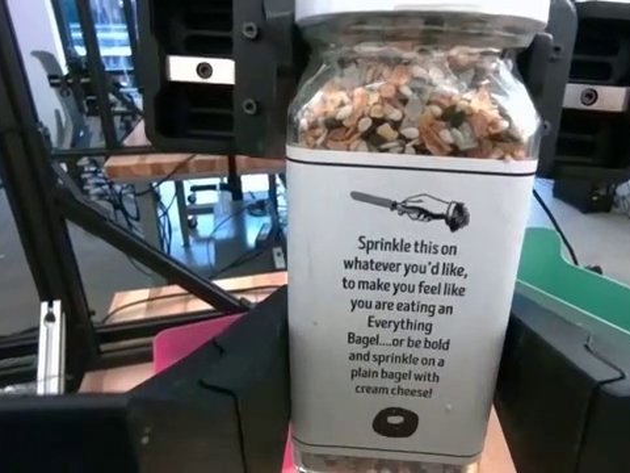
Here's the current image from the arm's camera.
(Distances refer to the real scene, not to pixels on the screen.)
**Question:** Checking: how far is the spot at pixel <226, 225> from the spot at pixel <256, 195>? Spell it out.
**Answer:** Thirty-two centimetres.

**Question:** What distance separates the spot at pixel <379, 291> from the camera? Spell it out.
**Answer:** Eight centimetres.

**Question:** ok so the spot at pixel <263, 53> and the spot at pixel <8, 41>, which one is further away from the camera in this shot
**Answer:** The spot at pixel <8, 41>.

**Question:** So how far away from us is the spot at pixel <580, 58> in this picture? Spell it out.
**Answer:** Fifteen centimetres.

